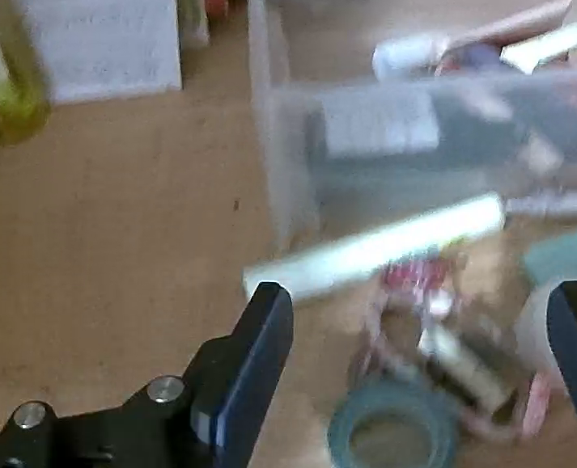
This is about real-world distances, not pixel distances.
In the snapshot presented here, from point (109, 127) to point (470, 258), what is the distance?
0.648 feet

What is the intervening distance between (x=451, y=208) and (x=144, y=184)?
14.1 centimetres

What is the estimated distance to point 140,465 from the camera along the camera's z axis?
0.223 ft

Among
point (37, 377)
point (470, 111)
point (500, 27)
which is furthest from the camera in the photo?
point (500, 27)

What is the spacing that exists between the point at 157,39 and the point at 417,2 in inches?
6.41

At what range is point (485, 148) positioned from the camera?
0.571 ft

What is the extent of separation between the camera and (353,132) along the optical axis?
0.511 feet

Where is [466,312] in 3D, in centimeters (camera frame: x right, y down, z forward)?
(6.6, 3.1, 17.8)

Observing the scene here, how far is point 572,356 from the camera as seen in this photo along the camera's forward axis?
0.09m

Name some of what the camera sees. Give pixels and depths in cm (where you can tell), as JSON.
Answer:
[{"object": "teal tape roll", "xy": [392, 438], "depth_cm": 15.4}, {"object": "pale green tube", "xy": [382, 250], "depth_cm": 18.4}, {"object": "clear plastic bin", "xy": [292, 94]}]

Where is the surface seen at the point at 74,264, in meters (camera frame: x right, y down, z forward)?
(-0.096, 0.016, 0.207)

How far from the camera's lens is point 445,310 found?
17.7 centimetres

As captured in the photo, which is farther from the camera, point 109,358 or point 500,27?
point 500,27

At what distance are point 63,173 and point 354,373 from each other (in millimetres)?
175

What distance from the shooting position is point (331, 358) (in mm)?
175

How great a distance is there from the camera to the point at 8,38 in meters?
0.23

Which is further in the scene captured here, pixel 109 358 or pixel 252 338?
pixel 109 358

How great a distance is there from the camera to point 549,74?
0.476ft
